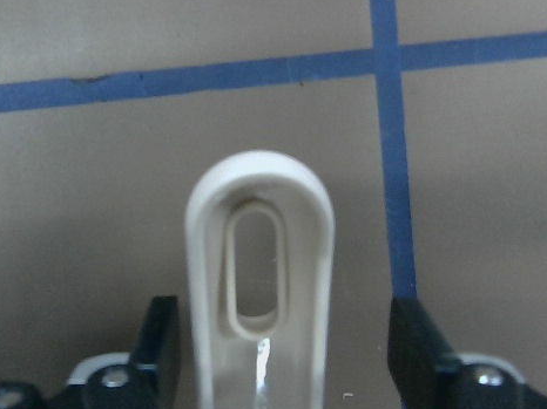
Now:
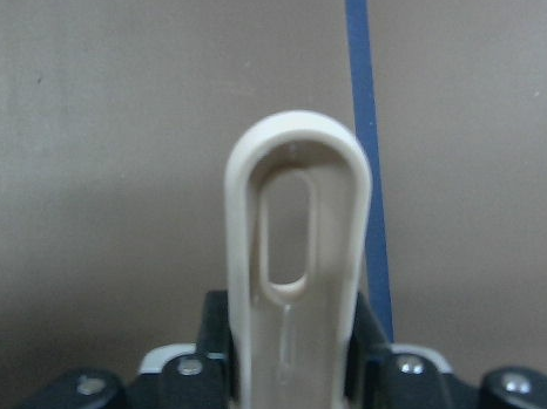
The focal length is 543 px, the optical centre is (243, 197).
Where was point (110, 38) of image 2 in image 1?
[108, 230]
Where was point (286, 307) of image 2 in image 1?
moved
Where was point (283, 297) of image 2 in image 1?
moved
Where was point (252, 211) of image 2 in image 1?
moved
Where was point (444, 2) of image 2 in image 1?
[502, 163]
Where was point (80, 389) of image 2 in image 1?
on the gripper
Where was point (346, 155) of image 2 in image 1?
moved
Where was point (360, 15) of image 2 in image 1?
[401, 185]
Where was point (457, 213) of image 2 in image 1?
hidden
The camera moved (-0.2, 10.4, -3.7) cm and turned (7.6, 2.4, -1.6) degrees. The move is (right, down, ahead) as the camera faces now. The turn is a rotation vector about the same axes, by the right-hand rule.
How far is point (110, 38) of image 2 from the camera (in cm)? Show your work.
In image 1: (108, 230)
Lens distortion: small
Corrected for the turn = (108, 230) rotated by (-7.6, -2.4, 1.6) degrees = (79, 300)
Disparity in y = 300 - 38 = 262 px
Pixels from centre = 300 - 197 = 103 px
Depth = (focal length * move down - pixels from centre * move ahead) / disparity = (543 * 10.4 - 103 * (-3.7)) / 262 = (5647.2 - (-381.1)) / 262 = 6028.3 / 262 = 23.0 cm
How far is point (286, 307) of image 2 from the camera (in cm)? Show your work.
In image 1: it moved, so can't triangulate
Depth ≈ 15.0 cm
